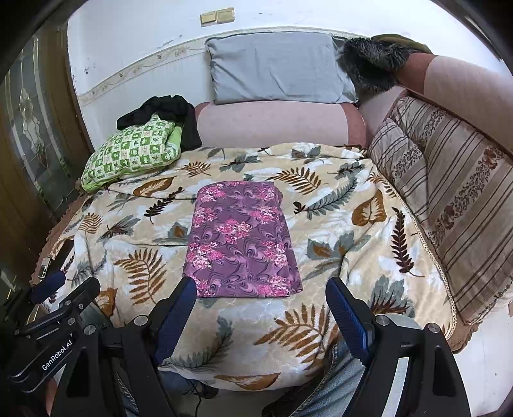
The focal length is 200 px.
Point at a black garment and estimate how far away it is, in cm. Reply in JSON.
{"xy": [173, 109], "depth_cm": 70.0}
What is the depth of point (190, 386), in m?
0.42
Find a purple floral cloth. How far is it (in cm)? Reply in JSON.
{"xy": [239, 251], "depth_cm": 38.0}
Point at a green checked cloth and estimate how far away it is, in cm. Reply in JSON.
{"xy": [147, 147], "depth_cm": 63.5}
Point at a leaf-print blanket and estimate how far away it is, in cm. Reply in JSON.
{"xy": [349, 225], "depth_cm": 44.7}
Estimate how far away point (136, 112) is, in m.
0.66
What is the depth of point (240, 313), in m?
0.33
